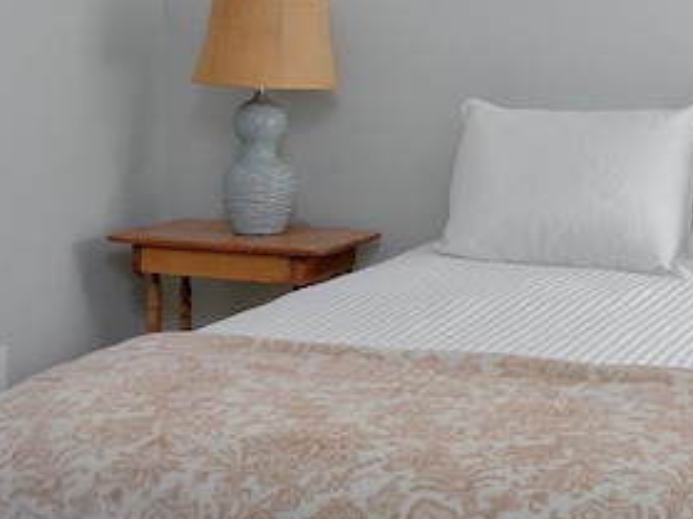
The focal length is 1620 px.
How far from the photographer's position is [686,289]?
3076 mm

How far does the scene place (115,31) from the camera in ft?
13.0

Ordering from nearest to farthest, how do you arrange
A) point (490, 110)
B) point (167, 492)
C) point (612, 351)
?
point (167, 492) < point (612, 351) < point (490, 110)

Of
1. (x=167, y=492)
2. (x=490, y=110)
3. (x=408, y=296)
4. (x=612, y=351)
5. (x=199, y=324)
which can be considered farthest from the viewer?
(x=199, y=324)

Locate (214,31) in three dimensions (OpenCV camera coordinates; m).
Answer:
(-0.30, -0.52, 3.73)

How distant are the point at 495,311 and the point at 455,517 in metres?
1.07

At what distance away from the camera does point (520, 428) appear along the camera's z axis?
197cm

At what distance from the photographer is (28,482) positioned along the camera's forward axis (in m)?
1.95

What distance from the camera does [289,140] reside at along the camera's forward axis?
404 cm

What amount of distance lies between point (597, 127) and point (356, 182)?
761 millimetres

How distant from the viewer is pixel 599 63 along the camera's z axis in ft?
12.1

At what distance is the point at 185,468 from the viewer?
1912 mm

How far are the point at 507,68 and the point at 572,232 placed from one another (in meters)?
0.60

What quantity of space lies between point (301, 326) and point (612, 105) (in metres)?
1.31

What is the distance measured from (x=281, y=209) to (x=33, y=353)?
2.16 ft

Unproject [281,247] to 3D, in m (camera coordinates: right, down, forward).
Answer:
(-0.14, -0.03, 3.64)

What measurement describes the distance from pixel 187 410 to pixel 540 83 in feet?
6.26

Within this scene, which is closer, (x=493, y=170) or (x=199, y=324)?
(x=493, y=170)

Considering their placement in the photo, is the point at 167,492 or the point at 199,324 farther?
the point at 199,324

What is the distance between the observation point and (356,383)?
2.20 meters

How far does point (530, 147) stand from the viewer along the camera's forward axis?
3.47m

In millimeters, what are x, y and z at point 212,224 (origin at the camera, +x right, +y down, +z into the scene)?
(-332, -87, 4048)

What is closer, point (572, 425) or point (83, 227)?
point (572, 425)
